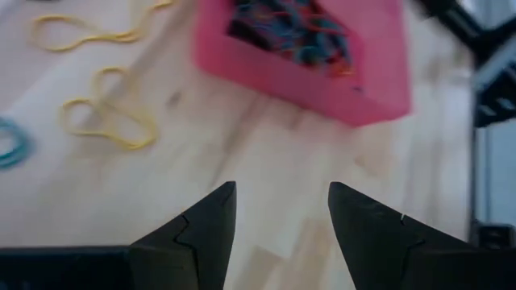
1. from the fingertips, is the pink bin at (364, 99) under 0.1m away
no
